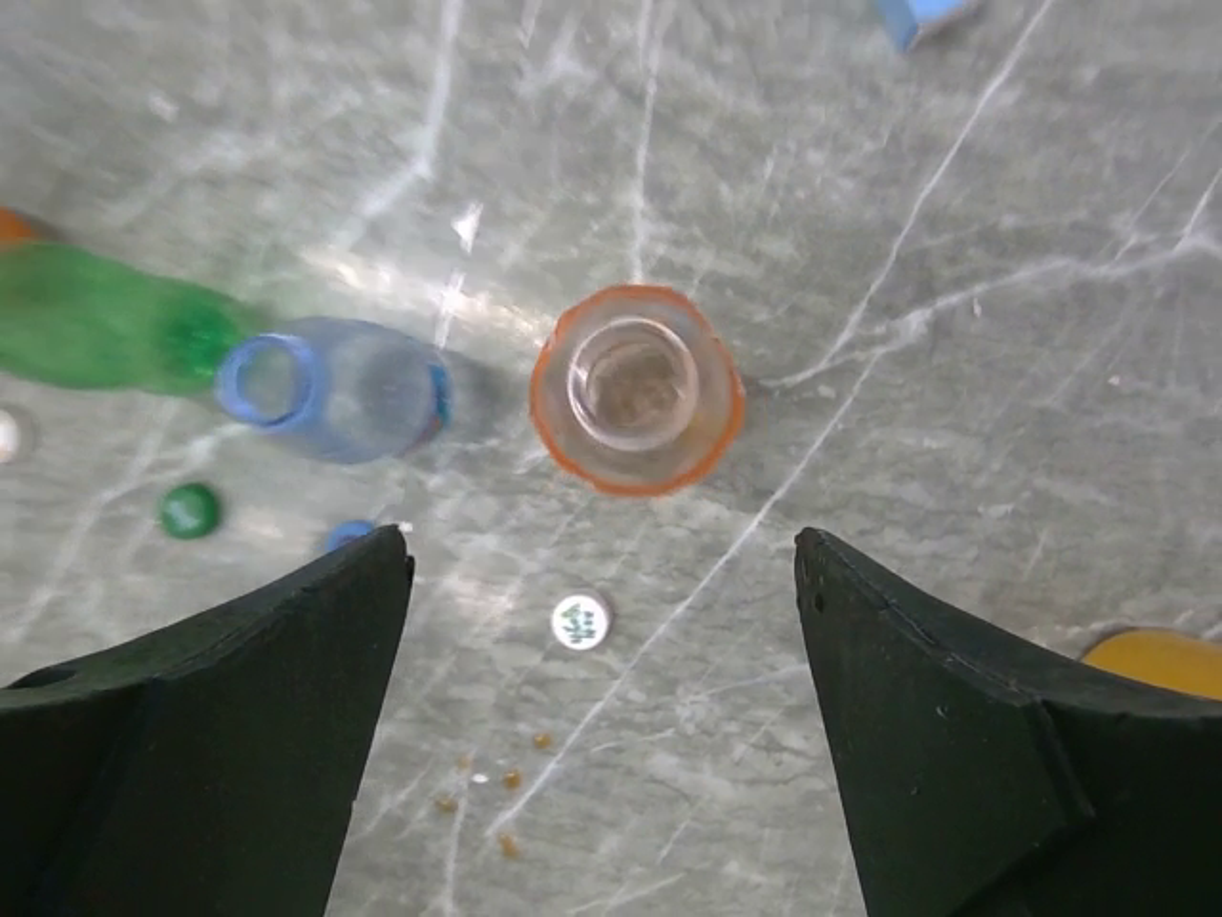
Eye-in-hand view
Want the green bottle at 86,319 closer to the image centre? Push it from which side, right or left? left
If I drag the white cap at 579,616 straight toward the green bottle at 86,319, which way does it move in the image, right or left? left
